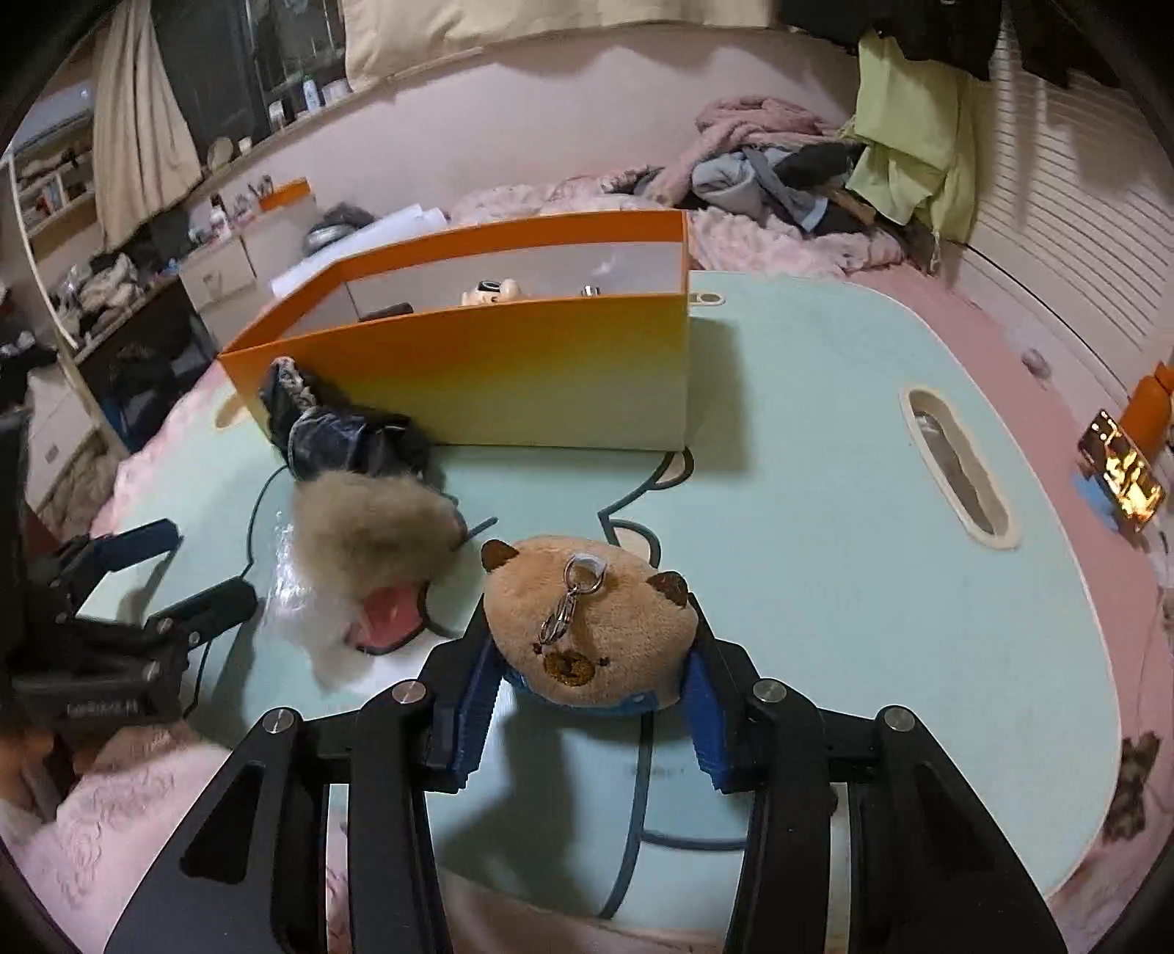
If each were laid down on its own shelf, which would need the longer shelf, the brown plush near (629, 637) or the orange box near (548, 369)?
The orange box

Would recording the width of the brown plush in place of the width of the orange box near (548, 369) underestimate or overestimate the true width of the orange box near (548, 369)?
Underestimate

